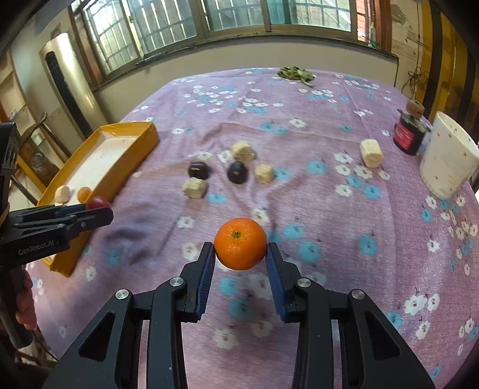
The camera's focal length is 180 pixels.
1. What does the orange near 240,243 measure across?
3.4 cm
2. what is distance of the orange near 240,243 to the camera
10.8 cm
